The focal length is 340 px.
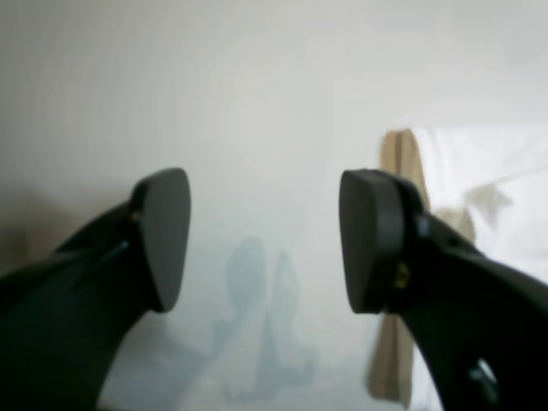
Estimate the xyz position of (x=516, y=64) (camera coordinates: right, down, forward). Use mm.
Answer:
(154, -90, 215)

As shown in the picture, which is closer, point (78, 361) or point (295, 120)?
point (78, 361)

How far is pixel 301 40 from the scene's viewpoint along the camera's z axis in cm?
23.9

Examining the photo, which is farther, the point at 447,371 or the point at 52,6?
the point at 52,6

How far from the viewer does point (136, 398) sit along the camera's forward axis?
256mm

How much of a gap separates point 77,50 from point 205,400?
0.955 ft

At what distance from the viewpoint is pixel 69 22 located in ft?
0.91

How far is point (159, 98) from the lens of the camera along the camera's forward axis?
0.26 meters

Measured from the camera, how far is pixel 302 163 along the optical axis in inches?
9.33

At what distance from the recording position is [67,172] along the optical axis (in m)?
0.27

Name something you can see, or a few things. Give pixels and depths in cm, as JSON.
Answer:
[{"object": "shirt", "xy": [546, 217], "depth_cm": 21.2}]

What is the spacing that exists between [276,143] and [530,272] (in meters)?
0.18

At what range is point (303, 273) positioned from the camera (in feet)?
0.77

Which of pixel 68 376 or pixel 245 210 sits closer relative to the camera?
pixel 68 376

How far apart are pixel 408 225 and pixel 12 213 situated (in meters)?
0.32

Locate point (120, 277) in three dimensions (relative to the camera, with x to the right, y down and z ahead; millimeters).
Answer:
(-36, 17, 79)

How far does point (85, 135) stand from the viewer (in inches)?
10.64

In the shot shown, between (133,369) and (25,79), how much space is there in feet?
0.83
